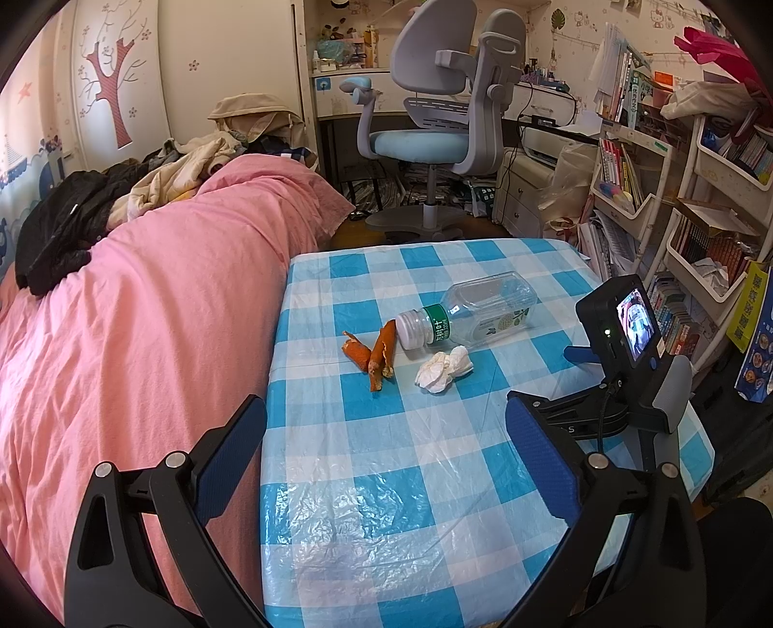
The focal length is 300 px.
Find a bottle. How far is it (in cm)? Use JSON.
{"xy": [476, 310], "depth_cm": 28.8}
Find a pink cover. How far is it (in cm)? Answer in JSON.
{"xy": [140, 354], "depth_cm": 24.2}
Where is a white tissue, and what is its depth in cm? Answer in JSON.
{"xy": [438, 371], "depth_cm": 27.0}
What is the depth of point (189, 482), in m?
0.062
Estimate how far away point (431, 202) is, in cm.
93.0
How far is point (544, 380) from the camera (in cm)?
27.8
